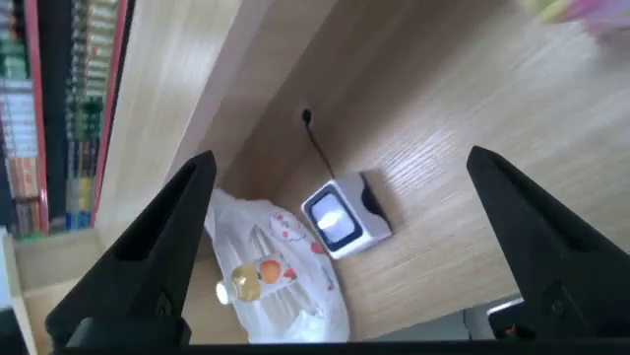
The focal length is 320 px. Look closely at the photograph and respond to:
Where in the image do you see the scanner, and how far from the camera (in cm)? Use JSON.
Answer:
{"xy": [345, 218], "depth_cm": 49.7}

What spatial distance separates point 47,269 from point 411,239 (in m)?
0.815

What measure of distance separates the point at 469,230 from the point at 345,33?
36.8 cm

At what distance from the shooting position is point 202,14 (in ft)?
1.188

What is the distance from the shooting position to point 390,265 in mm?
519

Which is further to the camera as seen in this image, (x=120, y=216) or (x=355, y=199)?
(x=120, y=216)

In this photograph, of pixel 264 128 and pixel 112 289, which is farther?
pixel 264 128

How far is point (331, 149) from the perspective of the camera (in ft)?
1.943

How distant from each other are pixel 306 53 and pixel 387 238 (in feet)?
1.213

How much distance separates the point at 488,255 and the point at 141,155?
1.832 feet

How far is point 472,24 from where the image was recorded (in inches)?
15.84

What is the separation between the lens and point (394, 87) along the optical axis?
48.9 cm

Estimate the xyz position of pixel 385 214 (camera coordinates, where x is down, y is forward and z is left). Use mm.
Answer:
(64, 517, -114)

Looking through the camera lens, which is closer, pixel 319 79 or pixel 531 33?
pixel 531 33

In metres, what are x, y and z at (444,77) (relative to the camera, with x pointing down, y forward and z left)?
(-0.130, 0.433, -0.174)

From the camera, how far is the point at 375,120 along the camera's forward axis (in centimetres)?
51.8

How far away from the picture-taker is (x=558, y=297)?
0.251ft

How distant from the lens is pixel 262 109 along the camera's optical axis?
2.137ft
